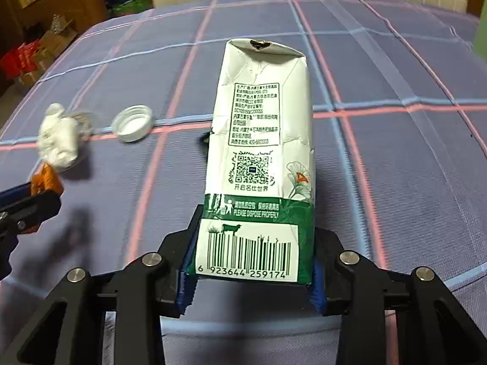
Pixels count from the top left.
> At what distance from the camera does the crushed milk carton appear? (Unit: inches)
3.6
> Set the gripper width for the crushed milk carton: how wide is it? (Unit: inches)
1.5
